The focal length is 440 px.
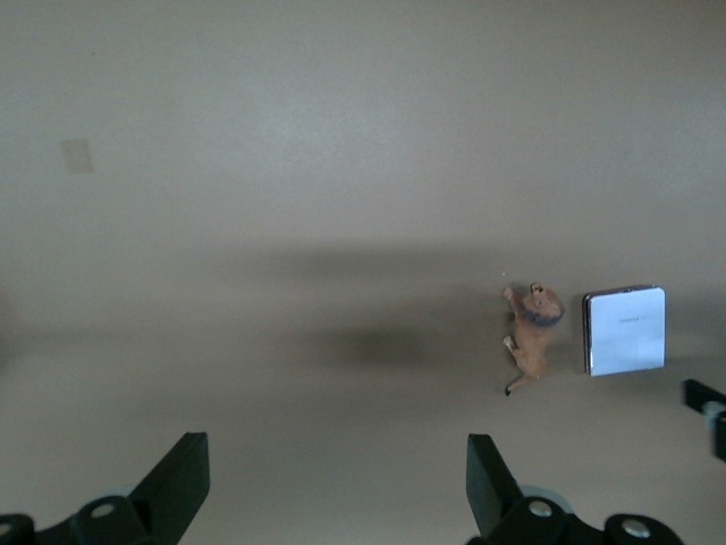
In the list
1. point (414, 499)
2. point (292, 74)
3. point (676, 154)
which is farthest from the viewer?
point (414, 499)

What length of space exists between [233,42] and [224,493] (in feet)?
1.441

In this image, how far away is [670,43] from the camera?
0.392m

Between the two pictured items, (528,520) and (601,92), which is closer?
(528,520)

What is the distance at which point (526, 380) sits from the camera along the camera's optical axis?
45.2cm

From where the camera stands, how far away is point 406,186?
1.334 feet

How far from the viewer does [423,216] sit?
16.26 inches

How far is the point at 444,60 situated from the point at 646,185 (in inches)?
8.94

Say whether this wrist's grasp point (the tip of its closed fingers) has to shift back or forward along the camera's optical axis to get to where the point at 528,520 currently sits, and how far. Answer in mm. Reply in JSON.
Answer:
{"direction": "back", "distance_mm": 64}

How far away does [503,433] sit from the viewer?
465 millimetres

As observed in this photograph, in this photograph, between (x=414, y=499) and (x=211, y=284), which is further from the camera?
(x=414, y=499)

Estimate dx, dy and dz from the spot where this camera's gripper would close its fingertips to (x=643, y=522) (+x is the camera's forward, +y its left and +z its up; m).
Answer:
(-0.069, -0.071, 0.009)

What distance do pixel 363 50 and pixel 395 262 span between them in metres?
0.190

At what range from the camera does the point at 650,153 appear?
412 millimetres

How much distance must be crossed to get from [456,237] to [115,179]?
316mm

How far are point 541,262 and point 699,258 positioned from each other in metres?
0.163

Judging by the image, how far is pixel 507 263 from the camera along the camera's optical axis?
42.7 cm

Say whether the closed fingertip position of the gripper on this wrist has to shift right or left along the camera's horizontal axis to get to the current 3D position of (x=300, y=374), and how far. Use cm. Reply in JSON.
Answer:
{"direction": "left", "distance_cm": 5.6}

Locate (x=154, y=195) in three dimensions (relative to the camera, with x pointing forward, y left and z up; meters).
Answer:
(0.396, 0.192, 0.074)

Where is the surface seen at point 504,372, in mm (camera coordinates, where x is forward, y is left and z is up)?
(451, -141, -98)

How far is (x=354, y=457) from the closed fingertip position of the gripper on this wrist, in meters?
0.322

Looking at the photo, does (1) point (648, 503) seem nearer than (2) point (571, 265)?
No

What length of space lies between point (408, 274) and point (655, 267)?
248 mm

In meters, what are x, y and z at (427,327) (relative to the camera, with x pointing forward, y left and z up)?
(0.436, -0.060, -0.049)

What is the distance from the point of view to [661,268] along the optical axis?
1.432ft

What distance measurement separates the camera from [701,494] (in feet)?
1.622

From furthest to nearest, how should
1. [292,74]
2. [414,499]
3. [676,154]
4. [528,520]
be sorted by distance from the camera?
[414,499]
[676,154]
[292,74]
[528,520]
